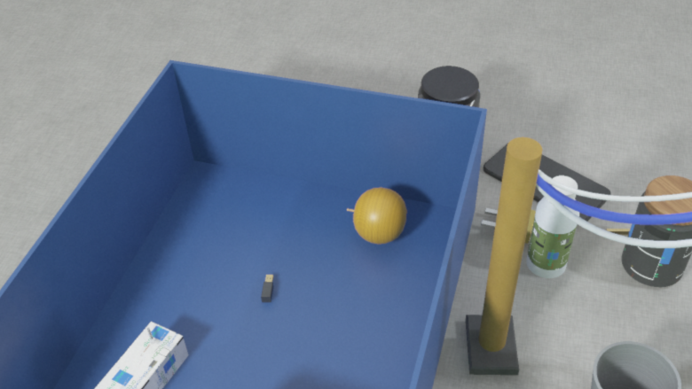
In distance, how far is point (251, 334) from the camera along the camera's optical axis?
918 millimetres

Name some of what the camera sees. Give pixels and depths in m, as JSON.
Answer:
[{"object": "plug", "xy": [267, 289], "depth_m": 0.949}, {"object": "jar", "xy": [664, 260], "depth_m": 0.910}, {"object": "bottle", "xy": [552, 236], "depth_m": 0.913}]

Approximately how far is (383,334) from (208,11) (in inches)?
29.05

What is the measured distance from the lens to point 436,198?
41.14 inches

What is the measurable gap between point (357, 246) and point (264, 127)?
0.197 metres

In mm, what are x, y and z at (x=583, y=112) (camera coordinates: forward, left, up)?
(1181, -350, 122)

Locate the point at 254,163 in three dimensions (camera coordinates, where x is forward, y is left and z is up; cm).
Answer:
(109.7, 12.5, 4.2)

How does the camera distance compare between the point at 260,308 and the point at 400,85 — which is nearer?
the point at 260,308

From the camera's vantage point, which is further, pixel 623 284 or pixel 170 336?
pixel 623 284

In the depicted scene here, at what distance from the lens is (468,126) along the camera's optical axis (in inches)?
37.26

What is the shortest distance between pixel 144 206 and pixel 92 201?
124mm

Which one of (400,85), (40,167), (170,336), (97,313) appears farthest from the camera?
(400,85)

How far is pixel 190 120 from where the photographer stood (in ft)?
3.518

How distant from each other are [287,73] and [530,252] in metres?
0.508

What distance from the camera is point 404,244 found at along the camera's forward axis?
1.007 metres

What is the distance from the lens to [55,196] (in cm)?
109.0

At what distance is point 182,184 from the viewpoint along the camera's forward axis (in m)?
1.094

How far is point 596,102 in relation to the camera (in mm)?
1196
